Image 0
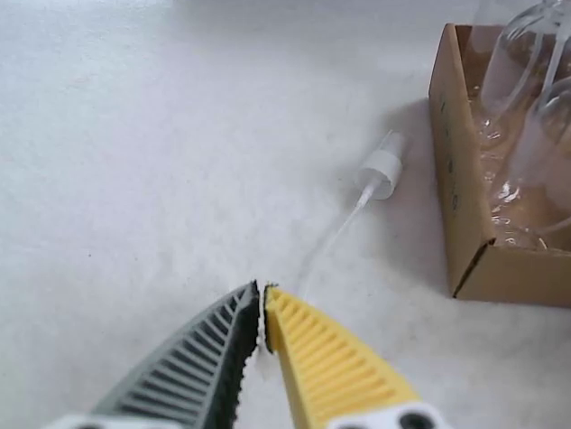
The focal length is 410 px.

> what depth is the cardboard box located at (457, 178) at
0.196 metres.
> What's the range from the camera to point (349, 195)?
Somewhere near 0.236 metres.
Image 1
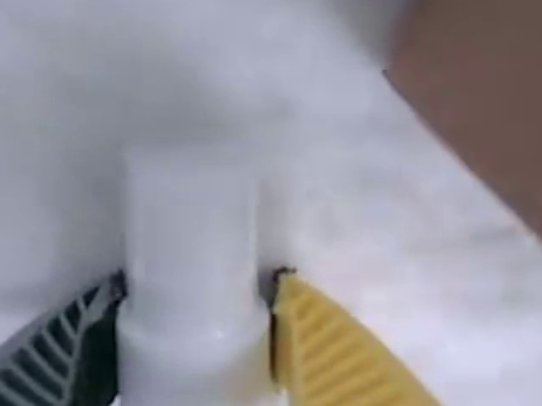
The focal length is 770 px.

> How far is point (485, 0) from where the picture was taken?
Depth: 0.094 metres.
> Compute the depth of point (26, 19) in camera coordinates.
The camera is 0.109 metres from point (26, 19).
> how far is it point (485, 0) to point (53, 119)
Roughly 0.063 metres.
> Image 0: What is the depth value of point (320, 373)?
I'd estimate 0.098 metres.
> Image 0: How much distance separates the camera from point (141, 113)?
Estimated at 0.294 metres.
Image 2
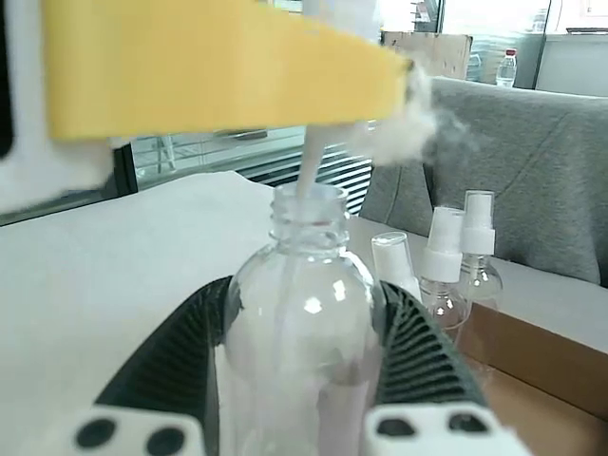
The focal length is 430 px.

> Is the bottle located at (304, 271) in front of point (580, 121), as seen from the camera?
yes
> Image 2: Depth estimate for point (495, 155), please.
Somewhere near 0.490 metres.
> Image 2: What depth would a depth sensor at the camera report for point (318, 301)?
0.109 metres or so.
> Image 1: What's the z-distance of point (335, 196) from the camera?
0.125 metres, roughly.
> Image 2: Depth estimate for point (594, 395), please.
I'd say 0.307 metres.
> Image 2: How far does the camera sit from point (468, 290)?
Roughly 0.293 metres from the viewpoint.
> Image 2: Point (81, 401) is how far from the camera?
That's 0.312 metres.
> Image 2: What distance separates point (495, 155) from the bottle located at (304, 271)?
Roughly 0.445 metres.
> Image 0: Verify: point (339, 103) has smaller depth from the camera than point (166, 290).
no
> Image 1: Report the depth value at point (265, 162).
About 0.122 metres from the camera.
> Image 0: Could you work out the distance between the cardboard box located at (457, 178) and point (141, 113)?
I get 0.218 metres.
